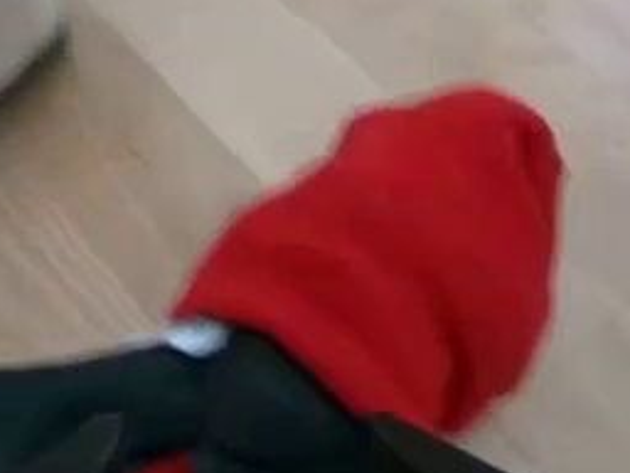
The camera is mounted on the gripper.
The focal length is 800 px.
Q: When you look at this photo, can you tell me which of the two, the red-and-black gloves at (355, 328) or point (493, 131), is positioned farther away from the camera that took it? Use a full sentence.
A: Between the red-and-black gloves at (355, 328) and point (493, 131), the object deeper in the scene is point (493, 131).
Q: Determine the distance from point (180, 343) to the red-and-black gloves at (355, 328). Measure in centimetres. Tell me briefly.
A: Straight-line distance, point (180, 343) to the red-and-black gloves at (355, 328): 3.1 cm.
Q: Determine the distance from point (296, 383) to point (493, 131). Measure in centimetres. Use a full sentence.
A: Point (296, 383) and point (493, 131) sit about 6.2 cm from each other.
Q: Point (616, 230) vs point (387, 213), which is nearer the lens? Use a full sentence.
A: Between point (387, 213) and point (616, 230), the nearer to the camera turns out to be point (387, 213).
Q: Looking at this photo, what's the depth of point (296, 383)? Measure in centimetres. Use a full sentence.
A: The camera's distance to point (296, 383) comes out to 13.5 cm.
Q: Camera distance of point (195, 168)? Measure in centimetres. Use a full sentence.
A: Point (195, 168) is at a depth of 22.3 cm.
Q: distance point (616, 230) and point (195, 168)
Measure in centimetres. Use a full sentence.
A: The distance from point (616, 230) to point (195, 168) is 10.9 cm.
